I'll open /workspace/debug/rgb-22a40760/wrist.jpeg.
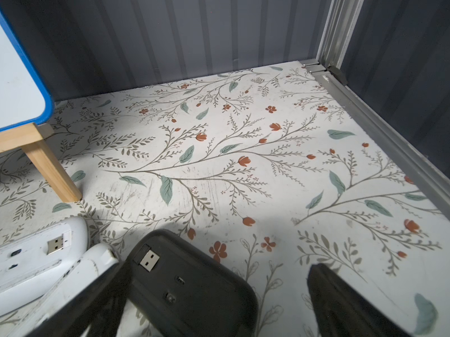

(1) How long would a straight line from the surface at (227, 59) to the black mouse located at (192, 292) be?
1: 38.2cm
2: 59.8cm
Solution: 1
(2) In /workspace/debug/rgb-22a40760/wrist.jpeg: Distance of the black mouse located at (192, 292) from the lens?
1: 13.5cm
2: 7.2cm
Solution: 1
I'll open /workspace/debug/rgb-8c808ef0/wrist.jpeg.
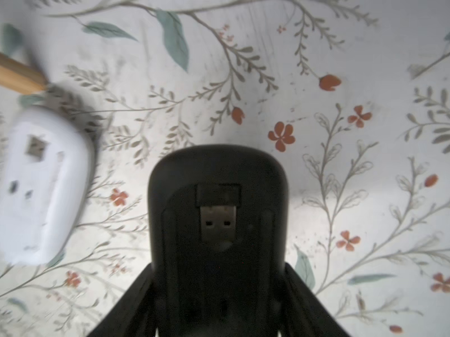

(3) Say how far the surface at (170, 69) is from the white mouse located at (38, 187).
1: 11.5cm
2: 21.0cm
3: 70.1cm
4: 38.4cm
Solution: 1
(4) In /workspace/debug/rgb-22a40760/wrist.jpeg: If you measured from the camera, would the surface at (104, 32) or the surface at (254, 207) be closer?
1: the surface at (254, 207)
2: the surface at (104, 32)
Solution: 1
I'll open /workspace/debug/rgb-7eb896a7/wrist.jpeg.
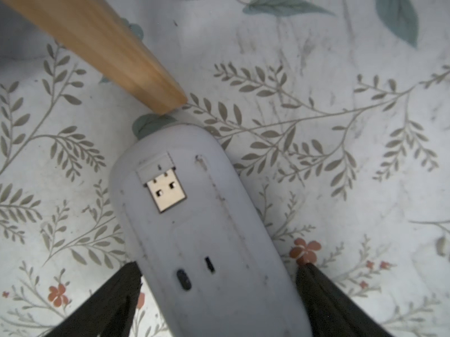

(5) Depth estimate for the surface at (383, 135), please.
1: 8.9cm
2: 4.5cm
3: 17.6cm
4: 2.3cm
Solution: 1
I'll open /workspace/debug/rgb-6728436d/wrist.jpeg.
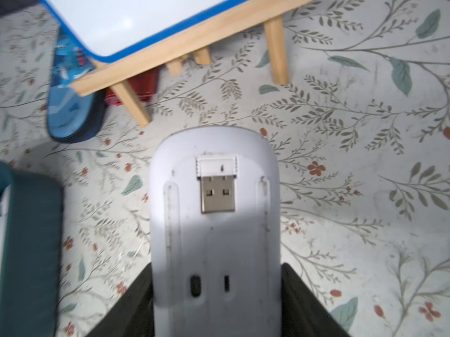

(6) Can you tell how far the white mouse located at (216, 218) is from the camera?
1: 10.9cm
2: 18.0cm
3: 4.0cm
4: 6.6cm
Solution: 4
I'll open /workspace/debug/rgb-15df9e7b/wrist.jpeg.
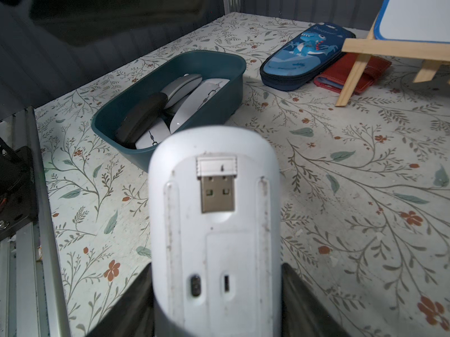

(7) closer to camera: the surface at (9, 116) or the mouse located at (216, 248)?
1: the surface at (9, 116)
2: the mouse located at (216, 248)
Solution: 2
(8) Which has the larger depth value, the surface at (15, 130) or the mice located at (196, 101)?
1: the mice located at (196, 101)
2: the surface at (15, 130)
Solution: 2
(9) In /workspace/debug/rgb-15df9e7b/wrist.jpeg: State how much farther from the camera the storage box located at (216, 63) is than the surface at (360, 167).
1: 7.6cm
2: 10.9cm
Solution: 2
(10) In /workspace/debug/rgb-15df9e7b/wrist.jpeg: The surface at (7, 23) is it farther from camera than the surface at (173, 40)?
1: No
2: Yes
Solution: 1
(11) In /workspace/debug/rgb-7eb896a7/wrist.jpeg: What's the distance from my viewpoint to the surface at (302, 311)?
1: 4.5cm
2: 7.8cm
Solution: 2
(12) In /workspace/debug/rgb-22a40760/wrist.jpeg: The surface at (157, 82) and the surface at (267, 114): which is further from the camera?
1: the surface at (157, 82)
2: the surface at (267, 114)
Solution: 1
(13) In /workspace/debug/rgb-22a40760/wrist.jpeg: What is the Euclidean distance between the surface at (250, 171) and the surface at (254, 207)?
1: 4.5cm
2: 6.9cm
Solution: 1
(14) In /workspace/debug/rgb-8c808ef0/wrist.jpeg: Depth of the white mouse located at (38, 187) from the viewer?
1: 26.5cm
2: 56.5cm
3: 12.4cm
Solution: 3
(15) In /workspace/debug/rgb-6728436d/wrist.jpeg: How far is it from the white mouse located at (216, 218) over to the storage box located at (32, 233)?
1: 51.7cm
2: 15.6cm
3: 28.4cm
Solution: 3
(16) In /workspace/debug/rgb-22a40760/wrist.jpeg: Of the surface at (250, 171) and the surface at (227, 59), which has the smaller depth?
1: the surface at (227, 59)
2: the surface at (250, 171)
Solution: 2
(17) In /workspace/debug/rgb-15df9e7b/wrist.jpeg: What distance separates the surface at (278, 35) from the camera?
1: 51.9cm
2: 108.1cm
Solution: 1
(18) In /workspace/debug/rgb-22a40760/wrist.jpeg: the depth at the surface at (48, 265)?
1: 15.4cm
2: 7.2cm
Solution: 1
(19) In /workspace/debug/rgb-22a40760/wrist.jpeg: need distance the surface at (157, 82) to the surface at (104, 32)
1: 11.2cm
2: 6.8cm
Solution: 1
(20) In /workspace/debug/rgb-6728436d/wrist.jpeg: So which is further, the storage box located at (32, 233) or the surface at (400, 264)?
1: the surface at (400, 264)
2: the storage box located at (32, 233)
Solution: 2
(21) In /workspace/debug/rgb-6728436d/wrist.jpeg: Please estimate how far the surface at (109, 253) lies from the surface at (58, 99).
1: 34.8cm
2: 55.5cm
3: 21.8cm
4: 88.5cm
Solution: 3
